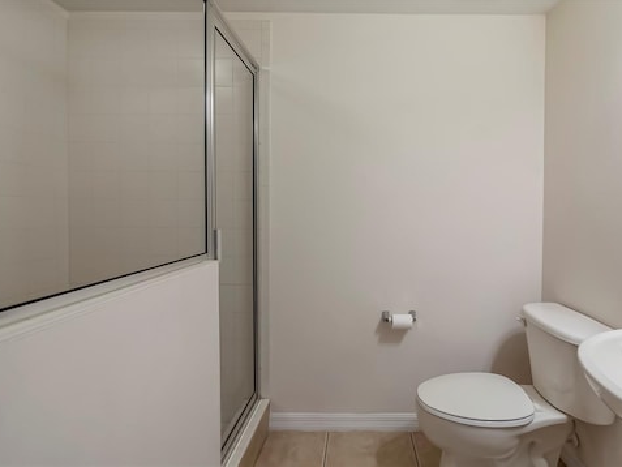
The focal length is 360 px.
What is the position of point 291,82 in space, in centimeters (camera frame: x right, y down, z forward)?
(-9, -77, 186)

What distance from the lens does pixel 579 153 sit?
1487 mm

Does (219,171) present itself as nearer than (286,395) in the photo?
Yes

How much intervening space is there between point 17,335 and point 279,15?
182 cm

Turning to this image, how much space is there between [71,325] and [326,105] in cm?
153

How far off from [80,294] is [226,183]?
2.82ft

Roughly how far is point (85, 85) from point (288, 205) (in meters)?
0.99

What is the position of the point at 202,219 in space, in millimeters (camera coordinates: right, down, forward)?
(-383, -49, 1332)

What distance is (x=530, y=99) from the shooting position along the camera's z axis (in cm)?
176

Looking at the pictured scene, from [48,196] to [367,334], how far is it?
4.96ft

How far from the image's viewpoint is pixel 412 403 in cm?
188

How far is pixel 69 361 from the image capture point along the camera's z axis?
63cm

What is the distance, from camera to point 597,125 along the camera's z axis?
137 cm

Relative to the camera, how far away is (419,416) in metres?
1.39

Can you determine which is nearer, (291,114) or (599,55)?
(599,55)

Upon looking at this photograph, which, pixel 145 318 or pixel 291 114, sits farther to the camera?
pixel 291 114

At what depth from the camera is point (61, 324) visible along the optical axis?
62 cm

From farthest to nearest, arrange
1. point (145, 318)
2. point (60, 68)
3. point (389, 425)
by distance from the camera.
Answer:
point (389, 425)
point (60, 68)
point (145, 318)

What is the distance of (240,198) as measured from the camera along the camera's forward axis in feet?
5.68

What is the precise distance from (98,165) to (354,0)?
1.35 m

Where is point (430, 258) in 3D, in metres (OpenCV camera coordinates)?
(0.62, 0.13, 1.84)

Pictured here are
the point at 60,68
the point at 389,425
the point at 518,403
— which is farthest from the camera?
the point at 389,425

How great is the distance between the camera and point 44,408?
0.58m
